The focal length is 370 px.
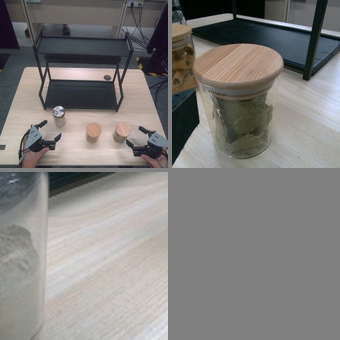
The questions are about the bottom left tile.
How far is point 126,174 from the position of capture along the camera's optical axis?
356 millimetres

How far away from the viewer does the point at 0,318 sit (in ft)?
0.503

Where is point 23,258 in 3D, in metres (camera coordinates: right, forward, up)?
(-0.024, 0.146, -0.001)

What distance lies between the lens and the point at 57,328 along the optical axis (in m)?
0.186

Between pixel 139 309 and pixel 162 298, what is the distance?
0.056 feet

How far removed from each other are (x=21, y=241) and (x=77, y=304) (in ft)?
0.230

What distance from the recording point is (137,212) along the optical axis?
0.965ft

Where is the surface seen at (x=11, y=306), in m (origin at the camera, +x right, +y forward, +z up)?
(-0.030, 0.153, -0.020)

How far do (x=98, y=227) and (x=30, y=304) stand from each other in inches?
4.68

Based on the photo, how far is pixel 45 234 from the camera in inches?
6.22

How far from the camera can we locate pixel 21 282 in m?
0.151

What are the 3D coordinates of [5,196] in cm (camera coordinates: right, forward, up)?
(-2.7, 12.7, 2.1)

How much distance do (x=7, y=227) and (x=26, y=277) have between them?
0.088 feet

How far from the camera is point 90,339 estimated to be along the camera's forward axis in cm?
18.2

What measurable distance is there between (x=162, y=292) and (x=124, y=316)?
1.22 inches

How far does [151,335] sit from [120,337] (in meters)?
0.015

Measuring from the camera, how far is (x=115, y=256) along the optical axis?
242mm

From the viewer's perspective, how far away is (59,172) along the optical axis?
1.045 feet
